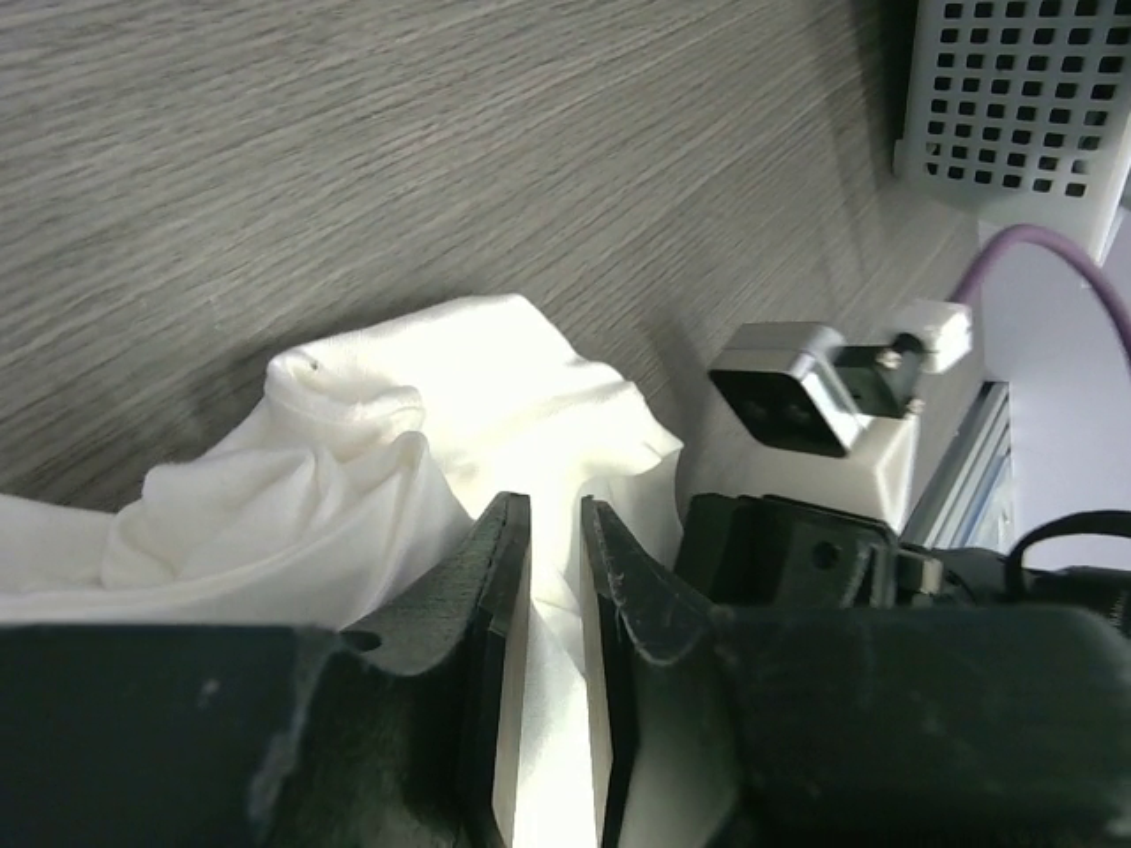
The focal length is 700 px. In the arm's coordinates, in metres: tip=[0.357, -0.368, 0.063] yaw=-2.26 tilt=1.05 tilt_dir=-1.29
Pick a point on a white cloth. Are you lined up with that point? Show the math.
White cloth: at (391, 428)
Spot straight below the gripper: (463, 495)
Gap right in the image ≈ -0.021 m
Gap up in the image ≈ 0.018 m
Image right, in the arm's axes = (cos(yaw), sin(yaw)) = (cos(-2.26), sin(-2.26)) = (-0.636, -0.772)
Image up, in the arm's axes = (-sin(yaw), cos(yaw)) = (0.772, -0.636)
Move = gap right × image right + gap up × image up = -0.021 × (-0.636, -0.772) + 0.018 × (0.772, -0.636) = (0.027, 0.005) m
Target = tip + move = (0.357, -0.368) + (0.027, 0.005) = (0.384, -0.363) m
Distance to move = √(0.027² + 0.005²) = 0.027 m
Lined up (within 0.02 m)? 0.027 ≥ 0.02, so no
